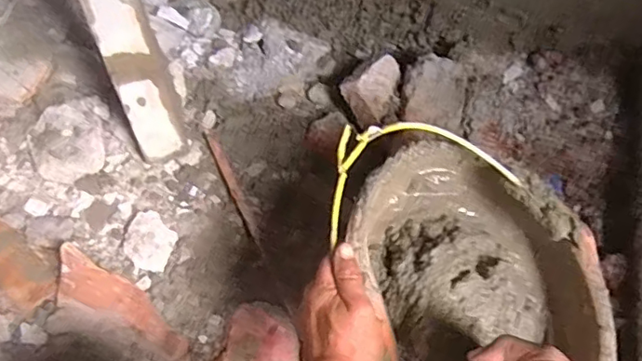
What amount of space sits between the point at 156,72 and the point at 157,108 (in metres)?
0.059

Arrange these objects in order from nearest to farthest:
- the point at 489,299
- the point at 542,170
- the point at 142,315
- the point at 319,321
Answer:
the point at 319,321 < the point at 489,299 < the point at 142,315 < the point at 542,170

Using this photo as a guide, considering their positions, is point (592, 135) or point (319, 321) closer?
point (319, 321)

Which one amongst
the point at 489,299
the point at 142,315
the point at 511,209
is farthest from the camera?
the point at 142,315

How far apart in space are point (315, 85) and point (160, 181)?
0.255 metres

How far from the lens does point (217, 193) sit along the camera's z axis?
73.2cm

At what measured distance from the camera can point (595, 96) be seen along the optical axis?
2.499 feet

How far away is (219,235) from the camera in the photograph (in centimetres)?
70.8

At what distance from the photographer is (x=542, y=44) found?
766 mm

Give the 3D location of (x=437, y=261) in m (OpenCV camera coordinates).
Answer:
(0.109, 0.076, 0.523)

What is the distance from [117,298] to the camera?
2.126 ft

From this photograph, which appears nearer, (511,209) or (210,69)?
(511,209)

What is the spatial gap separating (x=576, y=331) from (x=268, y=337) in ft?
1.089

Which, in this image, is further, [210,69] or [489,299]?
[210,69]

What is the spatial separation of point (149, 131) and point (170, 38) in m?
0.185

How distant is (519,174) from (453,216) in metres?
0.081

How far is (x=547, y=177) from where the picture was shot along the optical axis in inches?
28.45

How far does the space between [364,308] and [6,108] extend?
1.767ft

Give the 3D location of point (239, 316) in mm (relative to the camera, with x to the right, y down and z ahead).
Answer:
(-97, 163, 669)

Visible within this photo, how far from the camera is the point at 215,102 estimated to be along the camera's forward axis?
2.531 feet

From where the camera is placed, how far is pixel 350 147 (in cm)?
53.3

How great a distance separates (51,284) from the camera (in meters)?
0.651

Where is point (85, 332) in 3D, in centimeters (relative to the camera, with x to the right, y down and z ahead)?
(-26.5, 17.1, 62.8)
